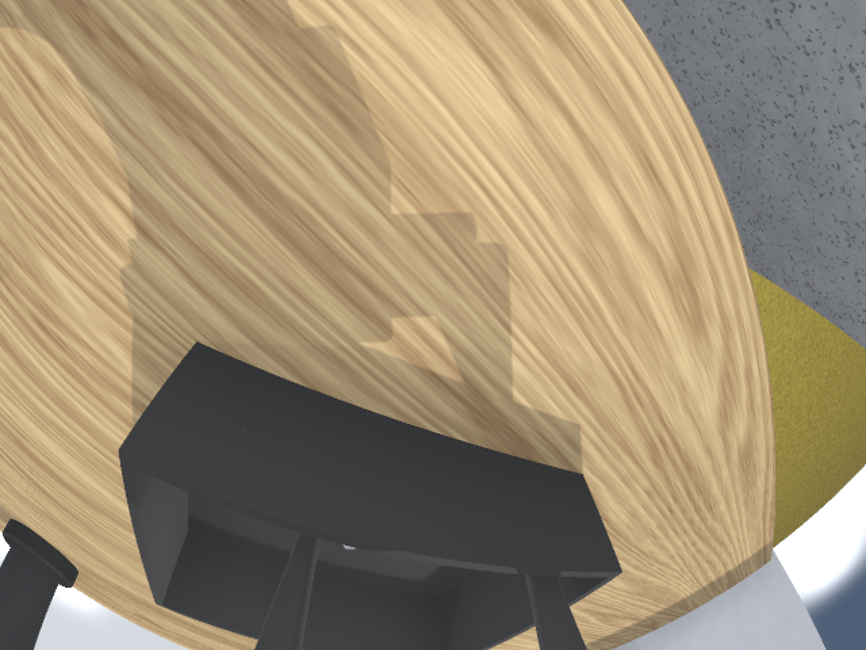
**how far is the tray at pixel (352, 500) away from the gripper tips
Give it in millimetres.**
About 54 millimetres.

**how far is the spot at pixel (669, 520) away from the gripper tips
Give it in millimetres.**
About 155 millimetres.

**how far is the spot at pixel (637, 549) away from the gripper tips
Give it in millimetres.**
About 160 millimetres.

**how far is the spot at pixel (633, 630) away from the gripper tips
Give it in millimetres.**
About 419 millimetres.

